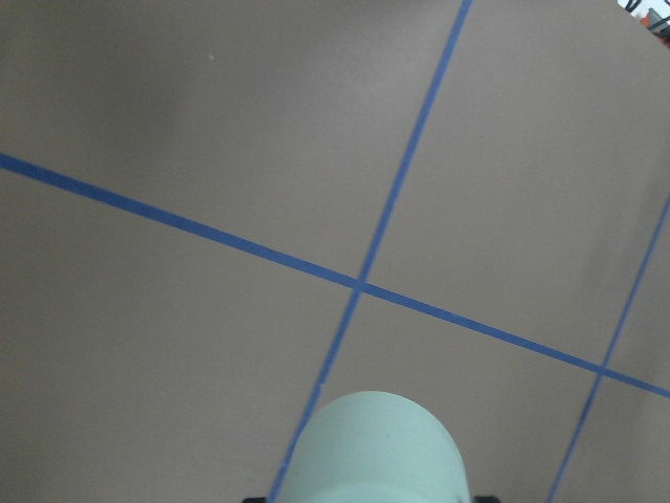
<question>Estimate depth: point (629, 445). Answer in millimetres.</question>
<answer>705 mm.</answer>
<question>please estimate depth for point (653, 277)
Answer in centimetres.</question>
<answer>65.9 cm.</answer>
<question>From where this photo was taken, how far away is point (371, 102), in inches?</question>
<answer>17.4 in.</answer>
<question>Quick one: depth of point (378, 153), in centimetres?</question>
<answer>45.4 cm.</answer>
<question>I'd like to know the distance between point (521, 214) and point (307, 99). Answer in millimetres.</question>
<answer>277 mm.</answer>
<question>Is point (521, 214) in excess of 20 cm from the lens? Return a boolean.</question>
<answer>True</answer>
